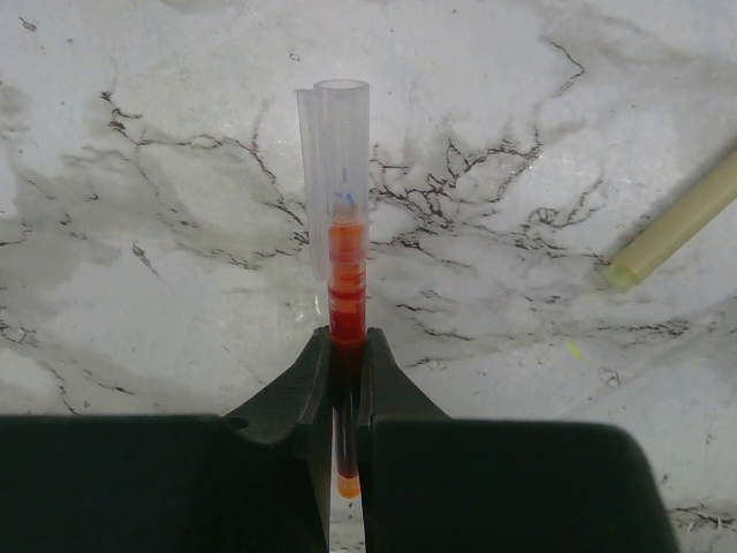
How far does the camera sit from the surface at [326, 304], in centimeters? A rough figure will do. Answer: Roughly 16 centimeters
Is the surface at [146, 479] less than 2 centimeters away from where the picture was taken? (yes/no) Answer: No
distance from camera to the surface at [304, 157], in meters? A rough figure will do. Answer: Roughly 0.15 meters
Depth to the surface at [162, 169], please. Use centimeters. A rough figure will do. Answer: Roughly 16 centimeters
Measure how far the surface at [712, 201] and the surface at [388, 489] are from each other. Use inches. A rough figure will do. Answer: Roughly 6 inches
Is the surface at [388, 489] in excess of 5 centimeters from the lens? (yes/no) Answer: No
